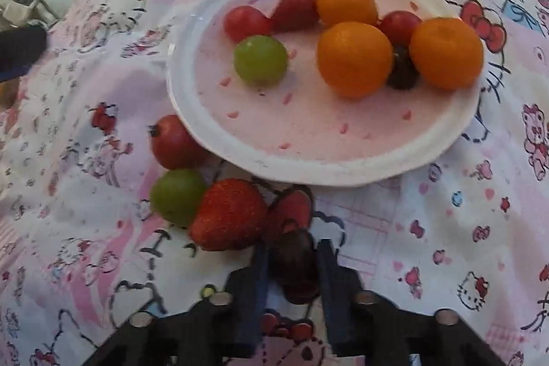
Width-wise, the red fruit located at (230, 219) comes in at 0.03 m.
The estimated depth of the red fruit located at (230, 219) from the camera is 0.11 m.
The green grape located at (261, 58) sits 0.14 m from the camera.
